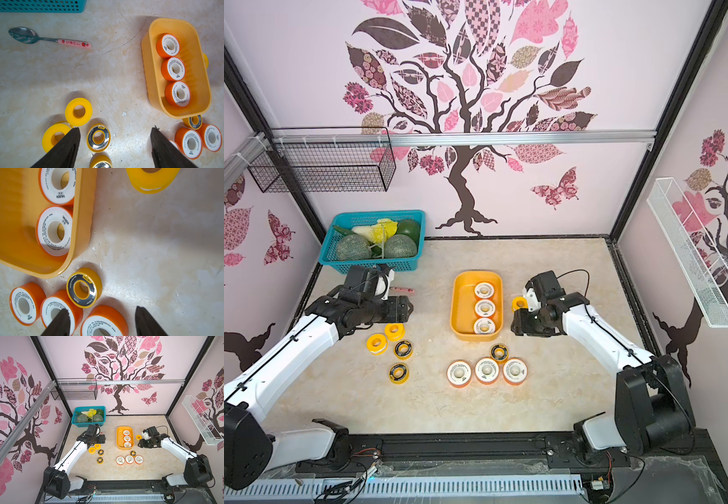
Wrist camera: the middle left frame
How much should the end effector move right or left, up or down, and forward or back to get to the orange spool seen at 104,333? Answer: Right: 0.1 cm, down: 11.2 cm and forward: 5.2 cm
In tool terms, how much left/right and up/down until the tool tip points at the yellow-orange storage box seen at 6,204? Answer: Left: 16.3 cm and up: 5.2 cm
Need depth of the yellow-orange storage box seen at 6,204 from the camera. Answer: ~20.7 cm
